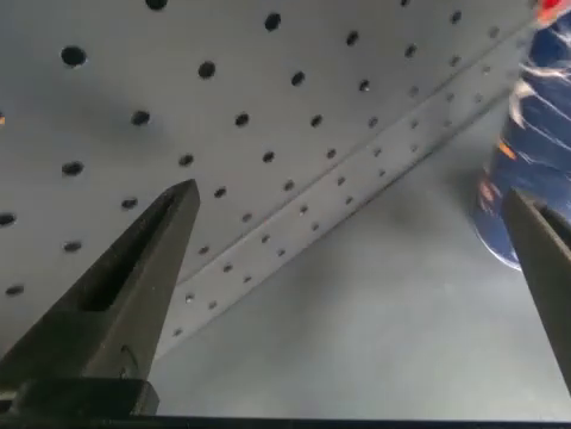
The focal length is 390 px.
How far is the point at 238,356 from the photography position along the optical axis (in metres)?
0.22

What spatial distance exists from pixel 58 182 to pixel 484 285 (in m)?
0.20

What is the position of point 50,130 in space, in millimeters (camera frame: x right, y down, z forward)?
(-65, -23, 113)

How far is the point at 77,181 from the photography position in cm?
12.9

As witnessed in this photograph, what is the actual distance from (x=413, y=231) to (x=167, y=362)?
16.3 centimetres

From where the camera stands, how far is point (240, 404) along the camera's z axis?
8.18 inches

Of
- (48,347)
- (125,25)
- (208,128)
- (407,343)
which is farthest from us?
(407,343)

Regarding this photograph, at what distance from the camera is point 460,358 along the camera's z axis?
7.39 inches

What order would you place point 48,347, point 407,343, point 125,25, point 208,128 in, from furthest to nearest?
point 407,343 → point 208,128 → point 125,25 → point 48,347

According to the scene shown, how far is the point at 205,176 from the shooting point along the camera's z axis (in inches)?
6.15

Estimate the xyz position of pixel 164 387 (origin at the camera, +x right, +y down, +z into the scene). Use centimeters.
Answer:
(-6.8, 9.8, 22.5)

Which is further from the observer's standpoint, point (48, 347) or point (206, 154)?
point (206, 154)

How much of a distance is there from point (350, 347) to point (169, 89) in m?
0.15

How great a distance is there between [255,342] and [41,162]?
0.14 metres

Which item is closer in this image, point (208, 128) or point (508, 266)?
point (208, 128)

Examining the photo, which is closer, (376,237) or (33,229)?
(33,229)

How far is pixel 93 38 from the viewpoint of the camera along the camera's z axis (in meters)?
0.10

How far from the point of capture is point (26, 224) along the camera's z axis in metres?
0.13

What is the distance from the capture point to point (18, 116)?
10.6cm

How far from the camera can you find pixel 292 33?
0.426 feet

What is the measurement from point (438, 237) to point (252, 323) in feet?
0.39

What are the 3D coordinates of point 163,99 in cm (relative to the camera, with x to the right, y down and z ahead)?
(-3.7, -3.5, 12.4)
